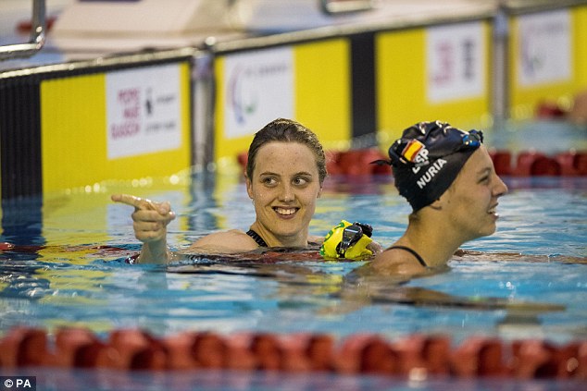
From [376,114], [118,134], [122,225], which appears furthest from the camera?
[376,114]

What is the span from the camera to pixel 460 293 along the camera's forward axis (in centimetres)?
1038

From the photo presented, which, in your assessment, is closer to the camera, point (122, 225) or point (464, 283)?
point (464, 283)

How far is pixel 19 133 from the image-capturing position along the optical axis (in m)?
16.8

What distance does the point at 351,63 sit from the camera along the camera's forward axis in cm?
2348

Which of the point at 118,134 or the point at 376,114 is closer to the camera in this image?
the point at 118,134

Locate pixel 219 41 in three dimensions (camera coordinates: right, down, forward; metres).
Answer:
(-0.57, -1.19, 20.73)

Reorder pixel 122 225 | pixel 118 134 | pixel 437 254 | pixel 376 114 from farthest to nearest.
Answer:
pixel 376 114 → pixel 118 134 → pixel 122 225 → pixel 437 254

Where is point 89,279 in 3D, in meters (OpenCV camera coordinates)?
(-0.87, 0.36, 11.45)

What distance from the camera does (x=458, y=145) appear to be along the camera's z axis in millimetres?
10141

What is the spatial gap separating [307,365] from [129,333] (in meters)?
0.68

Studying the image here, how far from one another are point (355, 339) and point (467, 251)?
3670mm

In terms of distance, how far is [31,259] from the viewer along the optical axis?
1255 cm

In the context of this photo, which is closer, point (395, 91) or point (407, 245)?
point (407, 245)

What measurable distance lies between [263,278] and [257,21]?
504 inches

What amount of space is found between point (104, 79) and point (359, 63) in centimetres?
569

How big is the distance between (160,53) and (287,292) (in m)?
9.17

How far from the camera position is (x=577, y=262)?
11.7 m

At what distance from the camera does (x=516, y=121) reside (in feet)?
86.4

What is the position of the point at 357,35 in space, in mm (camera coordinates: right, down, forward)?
(563, -1403, 23578)

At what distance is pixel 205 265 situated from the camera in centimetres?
1145

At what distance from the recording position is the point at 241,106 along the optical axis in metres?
21.0

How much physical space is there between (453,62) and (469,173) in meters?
16.0
